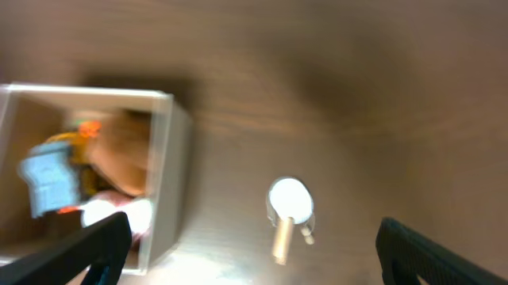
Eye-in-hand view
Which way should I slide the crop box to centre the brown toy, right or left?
left
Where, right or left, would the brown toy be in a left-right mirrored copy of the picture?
right
